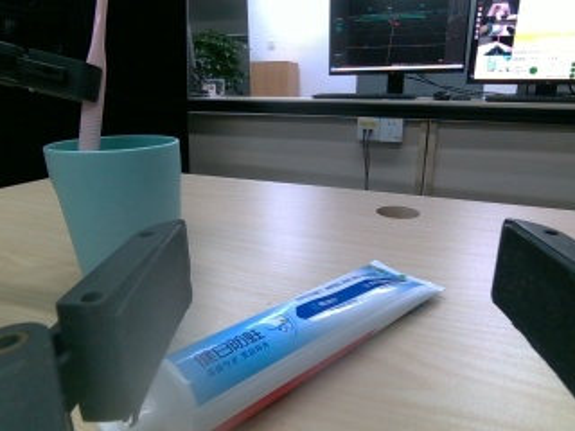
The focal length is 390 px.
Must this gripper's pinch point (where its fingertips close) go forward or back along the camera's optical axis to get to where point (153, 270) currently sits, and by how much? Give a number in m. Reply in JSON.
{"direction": "back", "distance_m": 0.034}

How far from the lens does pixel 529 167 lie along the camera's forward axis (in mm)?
1318

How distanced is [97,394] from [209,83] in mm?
2344

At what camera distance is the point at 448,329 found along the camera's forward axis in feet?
0.746

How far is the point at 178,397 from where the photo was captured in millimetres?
141

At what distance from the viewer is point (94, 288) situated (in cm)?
6.7

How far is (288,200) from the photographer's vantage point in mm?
500

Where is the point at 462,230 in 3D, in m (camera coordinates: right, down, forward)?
(0.178, 0.015, 0.387)

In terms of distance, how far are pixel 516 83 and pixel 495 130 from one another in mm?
342

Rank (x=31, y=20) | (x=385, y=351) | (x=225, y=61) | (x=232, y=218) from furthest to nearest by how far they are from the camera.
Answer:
(x=225, y=61)
(x=31, y=20)
(x=232, y=218)
(x=385, y=351)

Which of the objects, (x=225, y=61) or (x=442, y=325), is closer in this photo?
(x=442, y=325)

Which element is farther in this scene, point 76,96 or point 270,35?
point 270,35

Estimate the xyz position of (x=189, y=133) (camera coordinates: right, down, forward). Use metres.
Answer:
(-0.434, -0.365, 1.768)

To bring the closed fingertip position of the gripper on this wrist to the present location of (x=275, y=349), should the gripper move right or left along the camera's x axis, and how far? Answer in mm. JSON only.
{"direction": "left", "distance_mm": 20}

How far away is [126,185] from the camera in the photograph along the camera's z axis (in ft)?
0.818

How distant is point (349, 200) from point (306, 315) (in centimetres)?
31.9

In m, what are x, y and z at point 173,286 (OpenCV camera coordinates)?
(-0.026, 0.016, 0.090)

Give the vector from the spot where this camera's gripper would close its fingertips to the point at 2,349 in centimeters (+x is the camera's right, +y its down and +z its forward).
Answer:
(-5.6, 1.3, -5.3)

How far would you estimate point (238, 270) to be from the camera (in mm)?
311

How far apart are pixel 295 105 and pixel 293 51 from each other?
118.6cm

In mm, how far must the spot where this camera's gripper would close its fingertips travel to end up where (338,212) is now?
340

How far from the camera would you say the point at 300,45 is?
2.423 meters

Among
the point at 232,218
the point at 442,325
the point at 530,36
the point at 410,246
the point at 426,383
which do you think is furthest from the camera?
the point at 530,36

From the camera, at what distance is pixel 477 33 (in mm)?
1511

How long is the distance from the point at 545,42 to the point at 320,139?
2.985 feet

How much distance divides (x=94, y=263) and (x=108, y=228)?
1.18 inches

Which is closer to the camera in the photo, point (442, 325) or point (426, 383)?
point (426, 383)
